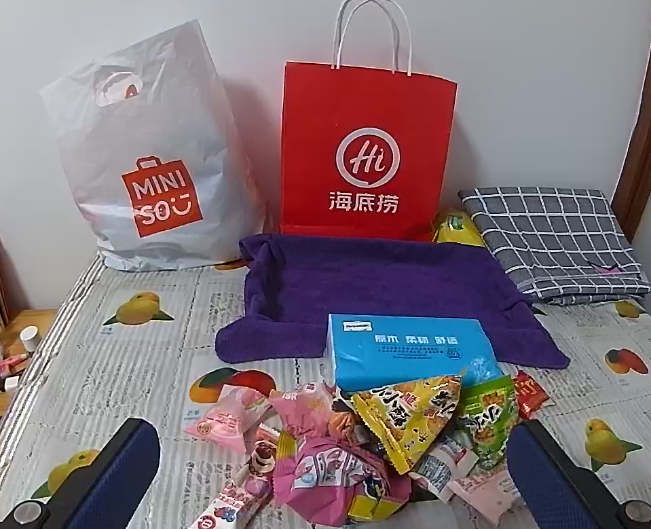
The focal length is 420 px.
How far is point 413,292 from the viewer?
541 mm

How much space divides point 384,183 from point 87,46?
1.626 feet

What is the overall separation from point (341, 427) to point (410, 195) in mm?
372

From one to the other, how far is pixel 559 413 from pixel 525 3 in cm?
60.3

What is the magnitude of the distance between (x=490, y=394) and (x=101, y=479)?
12.08 inches

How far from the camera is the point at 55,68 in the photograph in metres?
0.50

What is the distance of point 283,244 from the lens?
0.58m

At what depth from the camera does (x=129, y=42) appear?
0.50 meters

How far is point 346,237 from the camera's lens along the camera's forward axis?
0.59 metres

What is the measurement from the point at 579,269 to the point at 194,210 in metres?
0.58

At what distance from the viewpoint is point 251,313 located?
0.43m

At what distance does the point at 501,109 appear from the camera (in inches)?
24.38

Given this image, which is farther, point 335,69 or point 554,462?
point 335,69

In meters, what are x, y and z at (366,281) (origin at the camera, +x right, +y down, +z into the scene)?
(0.054, 0.022, 0.555)

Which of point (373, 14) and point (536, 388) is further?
point (373, 14)

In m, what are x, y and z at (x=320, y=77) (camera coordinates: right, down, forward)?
(-0.007, -0.231, 0.480)

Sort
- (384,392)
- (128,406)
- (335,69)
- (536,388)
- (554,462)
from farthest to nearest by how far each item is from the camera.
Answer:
(335,69), (536,388), (128,406), (384,392), (554,462)

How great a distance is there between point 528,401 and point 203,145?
17.67 inches

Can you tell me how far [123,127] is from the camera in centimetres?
42.8

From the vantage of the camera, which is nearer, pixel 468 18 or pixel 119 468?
pixel 119 468

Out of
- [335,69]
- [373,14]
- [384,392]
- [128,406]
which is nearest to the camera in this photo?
[384,392]

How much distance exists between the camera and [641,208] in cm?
67.6

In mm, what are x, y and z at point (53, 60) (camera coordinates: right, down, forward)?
(-421, -329, 493)
